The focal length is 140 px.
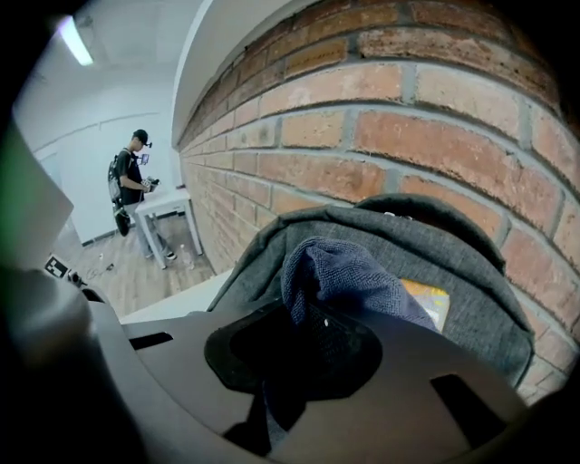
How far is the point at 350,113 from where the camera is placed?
0.388ft

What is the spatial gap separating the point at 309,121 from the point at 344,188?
104mm

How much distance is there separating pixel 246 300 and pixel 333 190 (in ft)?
0.515

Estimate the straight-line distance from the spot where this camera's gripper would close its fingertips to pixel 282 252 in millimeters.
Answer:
38

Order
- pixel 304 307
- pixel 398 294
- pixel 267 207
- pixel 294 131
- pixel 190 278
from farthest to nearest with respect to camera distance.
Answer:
pixel 190 278, pixel 267 207, pixel 294 131, pixel 304 307, pixel 398 294

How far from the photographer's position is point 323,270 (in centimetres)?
8.5

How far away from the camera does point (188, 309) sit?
32.0cm

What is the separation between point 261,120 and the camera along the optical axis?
215 mm

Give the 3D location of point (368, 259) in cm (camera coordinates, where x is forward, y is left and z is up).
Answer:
(8.1, -4.5, -1.8)

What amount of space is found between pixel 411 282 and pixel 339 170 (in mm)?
135

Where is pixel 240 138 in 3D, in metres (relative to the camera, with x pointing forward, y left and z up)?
(0.279, 0.136, 0.223)

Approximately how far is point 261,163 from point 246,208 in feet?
0.449

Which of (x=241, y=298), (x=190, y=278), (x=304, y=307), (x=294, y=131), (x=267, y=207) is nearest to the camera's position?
(x=304, y=307)

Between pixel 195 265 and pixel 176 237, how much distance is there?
85.8cm

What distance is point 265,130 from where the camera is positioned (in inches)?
8.48

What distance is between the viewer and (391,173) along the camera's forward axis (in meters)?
0.114

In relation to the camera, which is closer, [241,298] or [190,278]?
[241,298]

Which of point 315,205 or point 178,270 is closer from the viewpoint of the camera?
point 315,205

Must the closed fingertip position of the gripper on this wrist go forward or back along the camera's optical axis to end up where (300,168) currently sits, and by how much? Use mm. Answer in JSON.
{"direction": "forward", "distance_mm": 82}

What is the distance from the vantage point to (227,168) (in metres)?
0.366

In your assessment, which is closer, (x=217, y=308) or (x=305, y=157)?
(x=217, y=308)

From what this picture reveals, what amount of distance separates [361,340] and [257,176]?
0.967ft

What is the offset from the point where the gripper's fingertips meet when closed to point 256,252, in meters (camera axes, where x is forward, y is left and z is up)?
(0.031, 0.035, 0.031)

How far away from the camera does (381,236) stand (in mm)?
86

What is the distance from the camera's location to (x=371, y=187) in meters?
0.132

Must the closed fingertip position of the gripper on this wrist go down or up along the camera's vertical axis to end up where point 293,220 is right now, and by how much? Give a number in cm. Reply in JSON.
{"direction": "up", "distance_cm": 6.2}

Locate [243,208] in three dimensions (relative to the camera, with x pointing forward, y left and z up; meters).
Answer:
(0.355, 0.145, 0.060)
